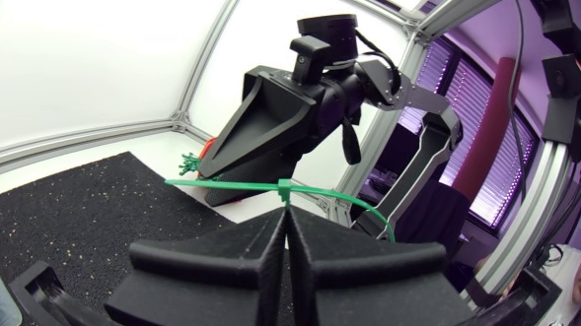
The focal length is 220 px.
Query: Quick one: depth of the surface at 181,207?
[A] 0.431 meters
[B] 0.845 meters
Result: [A]
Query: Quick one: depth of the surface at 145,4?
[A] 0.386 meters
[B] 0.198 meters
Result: [A]
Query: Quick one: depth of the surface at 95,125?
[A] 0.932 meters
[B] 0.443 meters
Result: [B]
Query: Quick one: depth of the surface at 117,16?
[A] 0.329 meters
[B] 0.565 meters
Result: [A]
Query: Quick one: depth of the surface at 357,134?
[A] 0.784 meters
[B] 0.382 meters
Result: [A]
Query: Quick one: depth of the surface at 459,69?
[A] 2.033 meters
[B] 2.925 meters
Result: [A]
